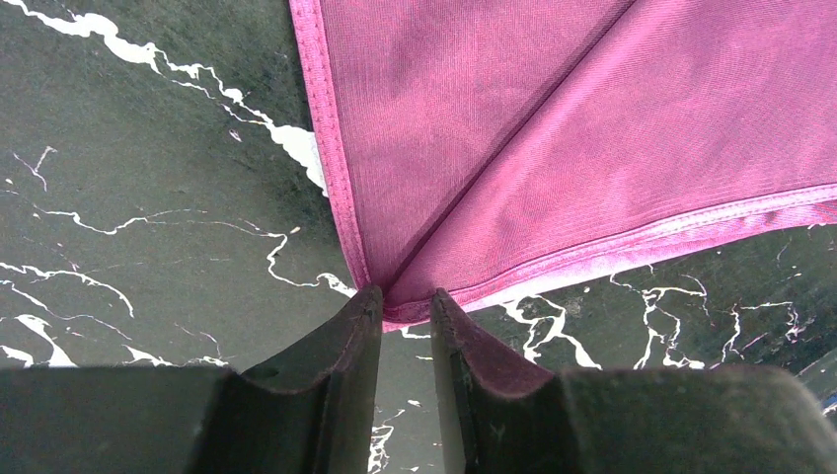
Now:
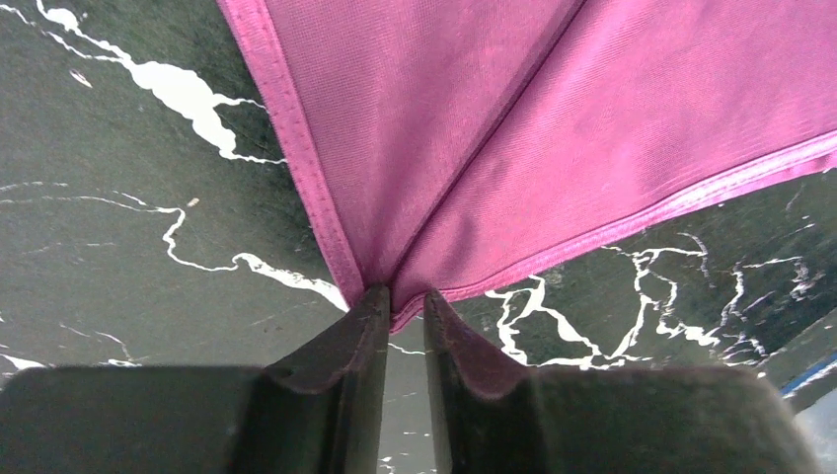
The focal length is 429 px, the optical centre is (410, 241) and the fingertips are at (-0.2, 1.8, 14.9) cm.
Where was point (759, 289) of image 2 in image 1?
[755, 330]
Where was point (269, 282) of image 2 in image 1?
[342, 298]
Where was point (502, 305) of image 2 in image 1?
[529, 330]
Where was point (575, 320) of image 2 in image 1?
[591, 347]
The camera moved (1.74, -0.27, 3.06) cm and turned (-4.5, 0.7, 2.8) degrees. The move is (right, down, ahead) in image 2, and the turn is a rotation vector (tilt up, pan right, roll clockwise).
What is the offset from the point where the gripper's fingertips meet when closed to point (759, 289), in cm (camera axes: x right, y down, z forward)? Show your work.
Same point in image 1: (755, 330)
Lens distortion: small
Corrected for the turn = (755, 330) rotated by (4.5, -0.7, -2.8) degrees = (746, 278)
Shift in x = 746 - 759 = -13 px
Pixels from centre = 746 - 410 = 336 px
Depth = (focal length * move right - pixels from centre * move ahead) / shift = (429 * 1.74 - 336 * 3.06) / (-13) = (746.46 - 1028.16) / (-13) = -281.7 / (-13) = 21.7 cm
Right of the camera ≈ 18.0 cm
Down from the camera ≈ 2.5 cm
Offset = (right, down, depth) - fingertips = (18.0, 2.5, 21.7) - (-0.2, 1.8, 14.9) = (18.2, 0.7, 6.8) cm
Is that point where the fingertips would close? no
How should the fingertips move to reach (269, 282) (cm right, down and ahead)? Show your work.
Same point in image 1: (342, 298)
Lens distortion: small
Corrected for the turn = (342, 298) rotated by (4.5, -0.7, -2.8) degrees = (339, 267)
Shift in x = 339 - 269 = 70 px
Pixels from centre = 339 - 410 = -71 px
Depth = (focal length * move right - pixels from centre * move ahead) / shift = (429 * 1.74 - (-71) * 3.06) / 70 = (746.46 - (-217.26)) / 70 = 963.72 / 70 = 13.8 cm
Right of the camera = (x - centre x) * depth / focal length = (269 - 410) * 13.8 / 429 = -4.5 cm
Down from the camera = (y - centre y) * depth / focal length = (282 - 241) * 13.8 / 429 = 1.3 cm
Offset = (right, down, depth) - fingertips = (-4.5, 1.3, 13.8) - (-0.2, 1.8, 14.9) = (-4.3, -0.5, -1.1) cm
Is that point where the fingertips would close? maybe
